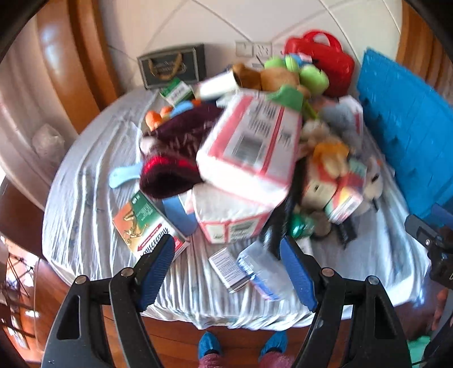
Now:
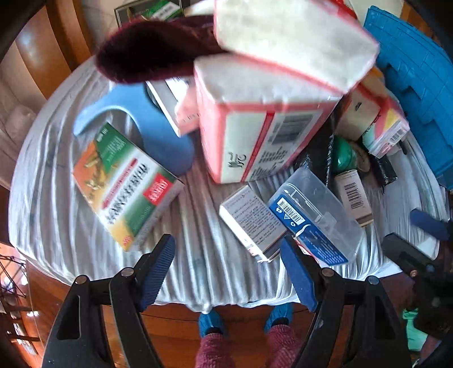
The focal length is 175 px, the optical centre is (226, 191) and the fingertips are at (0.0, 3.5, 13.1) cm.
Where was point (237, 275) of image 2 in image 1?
[216, 298]
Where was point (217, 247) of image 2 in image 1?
[206, 281]
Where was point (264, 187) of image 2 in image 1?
[240, 246]
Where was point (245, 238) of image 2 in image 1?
[222, 277]
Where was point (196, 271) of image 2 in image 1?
[193, 293]
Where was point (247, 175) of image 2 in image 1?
[227, 241]
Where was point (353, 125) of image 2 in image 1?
[315, 200]
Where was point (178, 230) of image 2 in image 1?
[184, 269]
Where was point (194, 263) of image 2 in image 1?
[192, 288]
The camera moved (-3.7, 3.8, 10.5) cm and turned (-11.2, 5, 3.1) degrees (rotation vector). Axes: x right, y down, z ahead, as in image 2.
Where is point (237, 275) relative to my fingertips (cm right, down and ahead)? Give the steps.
Same point in image 1: (216, 298)
Lens distortion: significant, but it mostly cancels in the depth
Without the rotation = (216, 298) rotated by (11.2, -5, -3.1) degrees = (207, 257)
Parallax in x = 207 - 237 = -30 px
Pixels from centre = 207 - 226 = -19 px
Depth = (focal length * move right - pixels from centre * move ahead) / parallax = (175 * (-3.7) - (-19) * 10.5) / (-30) = (-647.5 - (-199.5)) / (-30) = -448 / (-30) = 14.9 cm
Right of the camera ≈ 1.0 cm
Down from the camera ≈ 7.8 cm
From the fingertips = (right, down, depth) - fingertips = (1.0, 7.8, 14.9) - (0.0, 3.5, 13.1) = (1.0, 4.3, 1.8) cm
Between the fingers? no
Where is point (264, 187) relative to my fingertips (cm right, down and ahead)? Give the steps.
Same point in image 1: (240, 246)
Lens distortion: small
Without the rotation = (240, 246) rotated by (11.2, -5, -3.1) degrees = (226, 210)
Parallax in x = 226 - 264 = -38 px
Pixels from centre = 226 - 226 = 0 px
Depth = (focal length * move right - pixels from centre * move ahead) / parallax = (175 * (-3.7) - 0 * 10.5) / (-38) = (-647.5 - 0) / (-38) = -647.5 / (-38) = 17.0 cm
Right of the camera = (x - centre x) * depth / focal length = (264 - 226) * 17.0 / 175 = 3.7 cm
Down from the camera = (y - centre y) * depth / focal length = (187 - 191) * 17.0 / 175 = -0.4 cm
From the fingertips = (right, down, depth) - fingertips = (3.7, -0.4, 17.0) - (0.0, 3.5, 13.1) = (3.7, -3.9, 3.9) cm
Between the fingers? no
